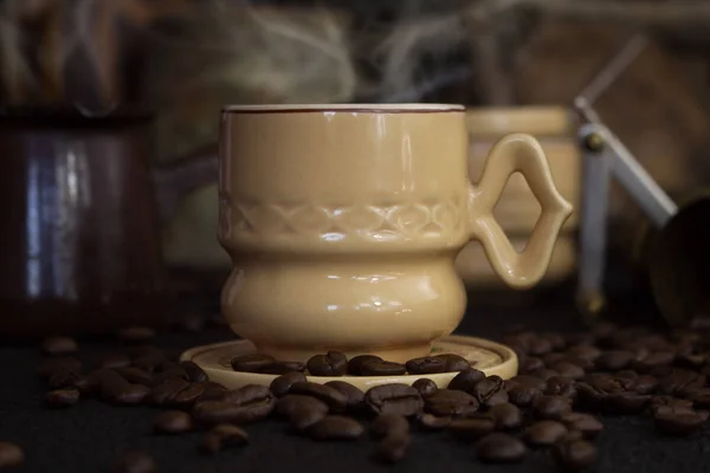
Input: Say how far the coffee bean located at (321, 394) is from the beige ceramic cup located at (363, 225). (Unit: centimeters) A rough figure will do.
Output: 4 cm
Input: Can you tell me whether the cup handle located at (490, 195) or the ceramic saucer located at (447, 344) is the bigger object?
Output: The ceramic saucer
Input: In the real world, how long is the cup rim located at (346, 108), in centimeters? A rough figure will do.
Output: 5 cm
